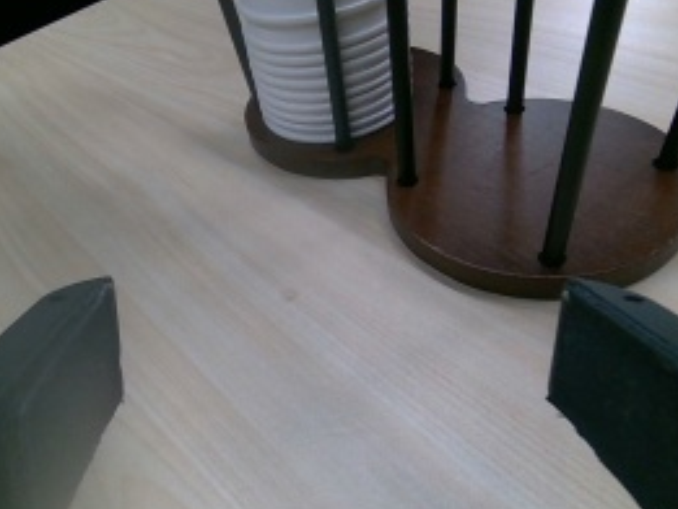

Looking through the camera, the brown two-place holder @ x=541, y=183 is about 21.5 cm away.
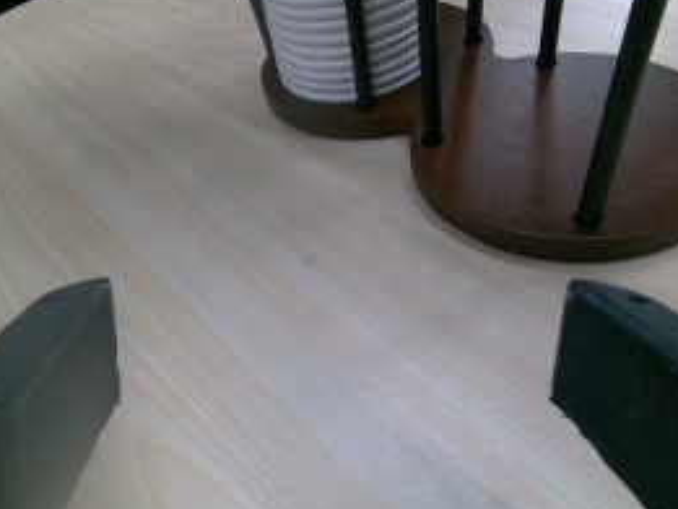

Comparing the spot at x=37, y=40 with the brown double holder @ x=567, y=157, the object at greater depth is the spot at x=37, y=40.
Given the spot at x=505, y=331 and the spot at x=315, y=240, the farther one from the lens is the spot at x=315, y=240.
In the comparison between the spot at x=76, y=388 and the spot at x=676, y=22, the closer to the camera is the spot at x=76, y=388.
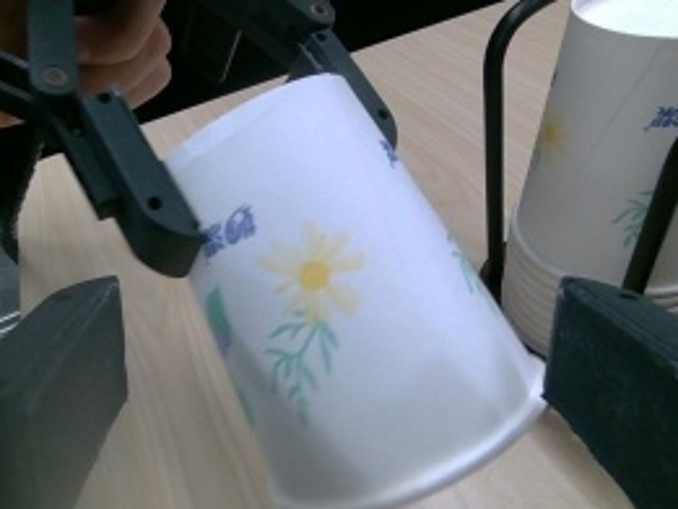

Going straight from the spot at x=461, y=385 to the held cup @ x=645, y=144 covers 9.8 cm.
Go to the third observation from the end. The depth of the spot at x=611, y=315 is 8.6 cm.
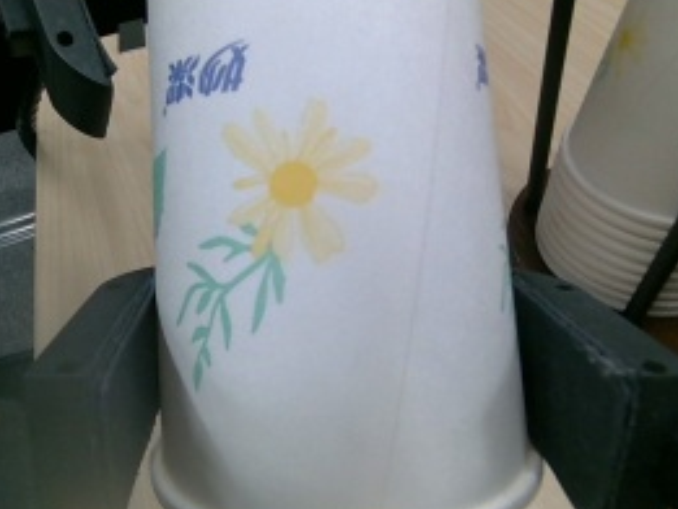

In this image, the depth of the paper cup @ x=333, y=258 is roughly 6.2 cm.
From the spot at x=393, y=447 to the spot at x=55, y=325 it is 21.7 cm.
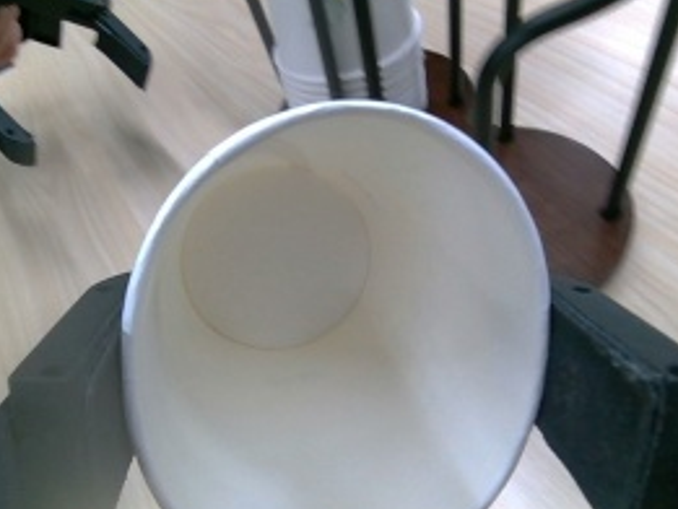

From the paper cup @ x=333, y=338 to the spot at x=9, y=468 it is 10.3 cm.
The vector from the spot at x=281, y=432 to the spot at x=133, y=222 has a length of 23.5 cm.
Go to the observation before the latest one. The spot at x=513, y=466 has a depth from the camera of 7.2 cm.
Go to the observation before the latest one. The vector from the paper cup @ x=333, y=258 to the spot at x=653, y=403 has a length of 3.8 cm.
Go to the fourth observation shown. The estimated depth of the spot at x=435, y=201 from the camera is 6.5 cm.
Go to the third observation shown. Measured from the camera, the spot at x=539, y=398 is 12.2 cm away.
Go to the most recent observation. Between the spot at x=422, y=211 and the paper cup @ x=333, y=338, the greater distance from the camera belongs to the paper cup @ x=333, y=338.
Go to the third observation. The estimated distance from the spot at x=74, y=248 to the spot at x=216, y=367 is 15.0 cm.
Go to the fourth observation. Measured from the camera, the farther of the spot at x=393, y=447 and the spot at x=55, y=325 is the spot at x=55, y=325.
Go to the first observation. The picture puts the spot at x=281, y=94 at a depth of 24.4 cm.
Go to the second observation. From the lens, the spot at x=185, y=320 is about 18.8 cm away.
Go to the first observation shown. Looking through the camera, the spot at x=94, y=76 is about 37.4 cm away.
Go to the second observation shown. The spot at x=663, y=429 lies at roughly 7.7 cm from the camera.
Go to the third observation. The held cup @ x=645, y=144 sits 16.5 cm from the camera.
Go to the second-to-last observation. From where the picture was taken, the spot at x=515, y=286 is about 8.6 cm away.
